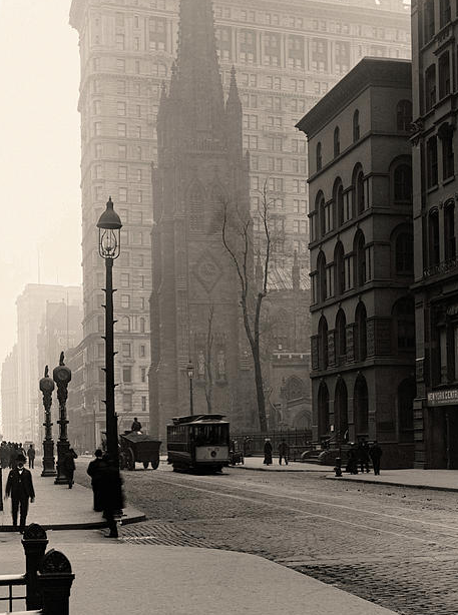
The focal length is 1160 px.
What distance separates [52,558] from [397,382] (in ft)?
170

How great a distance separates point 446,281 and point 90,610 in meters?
38.7

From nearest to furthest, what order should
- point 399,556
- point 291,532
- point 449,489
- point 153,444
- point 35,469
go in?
point 399,556 < point 291,532 < point 449,489 < point 153,444 < point 35,469

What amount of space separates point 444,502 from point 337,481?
44.3 ft

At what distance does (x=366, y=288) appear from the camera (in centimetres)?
5763

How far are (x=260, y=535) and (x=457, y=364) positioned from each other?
2871cm

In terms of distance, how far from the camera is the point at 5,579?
6975 mm

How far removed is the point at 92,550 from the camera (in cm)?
1916

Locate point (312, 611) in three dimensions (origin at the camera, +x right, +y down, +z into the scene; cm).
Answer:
(83, 304, 1170)

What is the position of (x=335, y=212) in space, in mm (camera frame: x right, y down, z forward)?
(5851, -5214, 63484)

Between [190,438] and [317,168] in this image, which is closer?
[190,438]

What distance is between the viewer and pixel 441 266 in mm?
49327

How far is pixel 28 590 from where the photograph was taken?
7.17m

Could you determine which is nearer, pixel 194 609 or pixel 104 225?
pixel 194 609

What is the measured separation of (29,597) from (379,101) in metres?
52.1

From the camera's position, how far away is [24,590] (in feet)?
40.2

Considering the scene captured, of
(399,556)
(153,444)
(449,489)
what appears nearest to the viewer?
(399,556)

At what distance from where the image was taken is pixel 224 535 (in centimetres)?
2155

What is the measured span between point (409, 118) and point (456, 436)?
56.1 feet

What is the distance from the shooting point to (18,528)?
936 inches

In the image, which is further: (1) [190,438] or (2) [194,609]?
(1) [190,438]

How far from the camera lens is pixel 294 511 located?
26.8 metres

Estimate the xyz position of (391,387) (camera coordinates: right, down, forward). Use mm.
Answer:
(7897, 3871, 56336)
